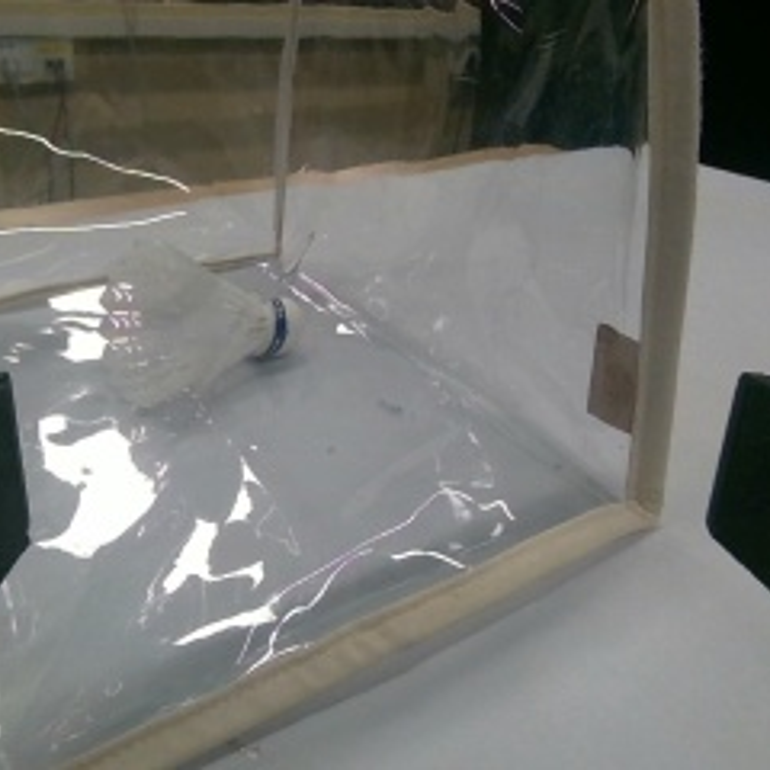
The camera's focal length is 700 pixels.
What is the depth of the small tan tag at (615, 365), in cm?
21.6
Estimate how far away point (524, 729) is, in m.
0.158
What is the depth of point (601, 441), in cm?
22.6
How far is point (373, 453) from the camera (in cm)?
24.7
